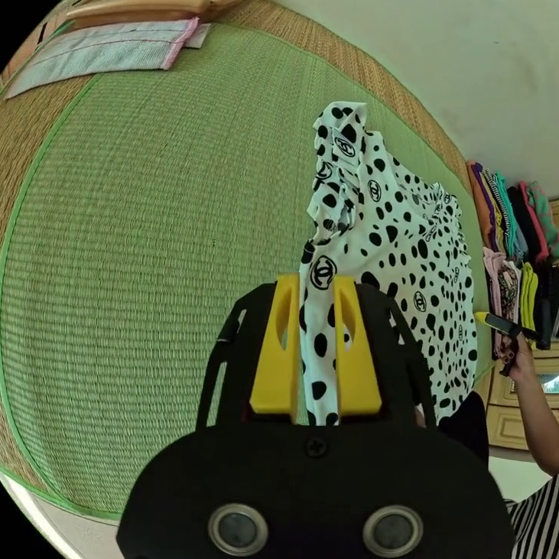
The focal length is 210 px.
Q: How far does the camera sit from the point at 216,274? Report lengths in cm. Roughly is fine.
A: approximately 21 cm
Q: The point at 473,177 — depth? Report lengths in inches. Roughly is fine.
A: approximately 27 in
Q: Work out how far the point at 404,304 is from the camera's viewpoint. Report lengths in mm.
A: approximately 324 mm
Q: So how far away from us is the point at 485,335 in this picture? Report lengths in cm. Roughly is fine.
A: approximately 55 cm
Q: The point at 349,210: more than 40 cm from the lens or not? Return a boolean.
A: false
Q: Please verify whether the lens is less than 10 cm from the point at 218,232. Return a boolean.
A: false
